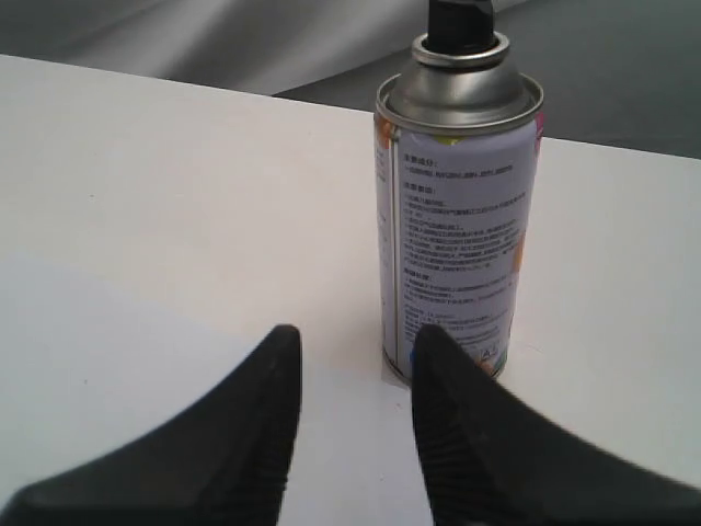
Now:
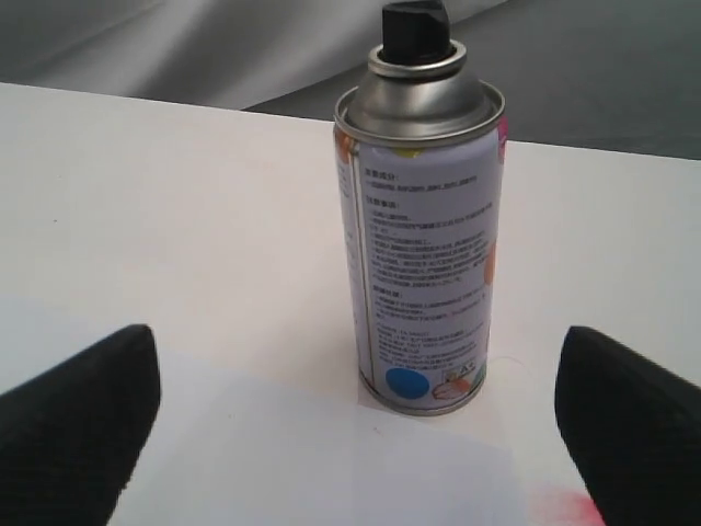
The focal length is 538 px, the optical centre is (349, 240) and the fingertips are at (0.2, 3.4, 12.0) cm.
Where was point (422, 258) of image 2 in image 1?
[454, 243]
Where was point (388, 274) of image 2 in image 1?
[419, 257]
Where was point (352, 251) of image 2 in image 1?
[384, 234]
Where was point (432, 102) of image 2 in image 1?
[473, 92]
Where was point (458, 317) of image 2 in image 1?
[484, 302]
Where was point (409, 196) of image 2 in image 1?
[445, 182]
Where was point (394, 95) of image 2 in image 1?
[436, 84]
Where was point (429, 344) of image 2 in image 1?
[455, 327]
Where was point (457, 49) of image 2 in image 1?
[500, 41]
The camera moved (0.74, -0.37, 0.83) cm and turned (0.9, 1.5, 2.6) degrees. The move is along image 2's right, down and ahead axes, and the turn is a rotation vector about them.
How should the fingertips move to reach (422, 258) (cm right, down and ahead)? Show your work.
In image 1: (454, 243)
Lens distortion: small
With the camera's turn undone = (454, 243) rotated by (-0.9, -1.5, -2.6) degrees = (440, 247)
Disparity in x = 440 − 422 = 18 px
Pixels from centre = 440 − 349 = 91 px
Depth = (focal length × move right − pixels from centre × move ahead) / disparity = (538 × 0.74 − 91 × 0.83) / 18 = (398.12 − 75.53) / 18 = 322.59 / 18 = 17.9 cm
Right of the camera = (x − centre x) × depth / focal length = (422 − 349) × 17.9 / 538 = 2.4 cm
Down from the camera = (y − centre y) × depth / focal length = (258 − 240) × 17.9 / 538 = 0.6 cm
Offset = (right, down, depth) − fingertips = (2.4, 0.6, 17.9) − (0.2, 3.4, 12.0) = (2.2, -2.8, 5.9) cm
Between the fingers? no
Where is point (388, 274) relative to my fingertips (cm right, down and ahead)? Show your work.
In image 1: (419, 257)
Lens distortion: small
With the camera's turn undone = (419, 257) rotated by (-0.9, -1.5, -2.6) degrees = (406, 263)
Disparity in x = 406 − 388 = 18 px
Pixels from centre = 406 − 349 = 57 px
Depth = (focal length × move right − pixels from centre × move ahead) / disparity = (538 × 0.74 − 57 × 0.83) / 18 = (398.12 − 47.31) / 18 = 350.81 / 18 = 19.5 cm
Right of the camera = (x − centre x) × depth / focal length = (388 − 349) × 19.5 / 538 = 1.4 cm
Down from the camera = (y − centre y) × depth / focal length = (274 − 240) × 19.5 / 538 = 1.2 cm
Offset = (right, down, depth) − fingertips = (1.4, 1.2, 19.5) − (0.2, 3.4, 12.0) = (1.2, -2.2, 7.5) cm
Between the fingers? no
